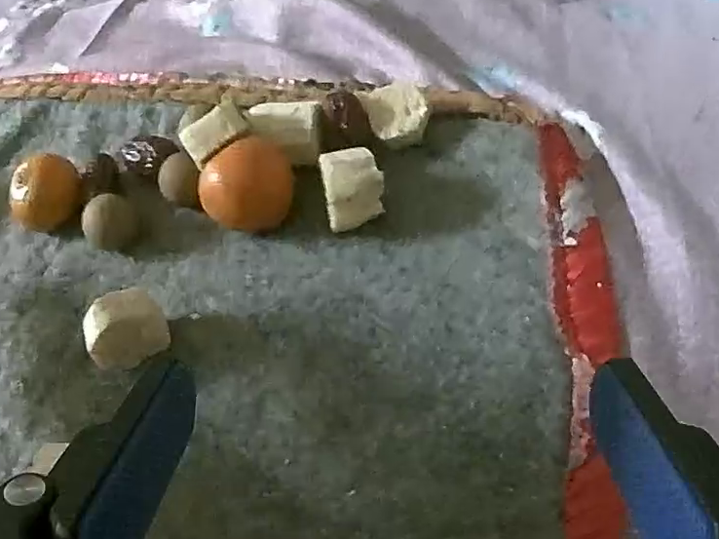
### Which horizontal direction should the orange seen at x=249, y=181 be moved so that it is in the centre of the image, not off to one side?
right

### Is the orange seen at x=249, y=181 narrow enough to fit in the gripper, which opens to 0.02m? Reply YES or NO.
NO

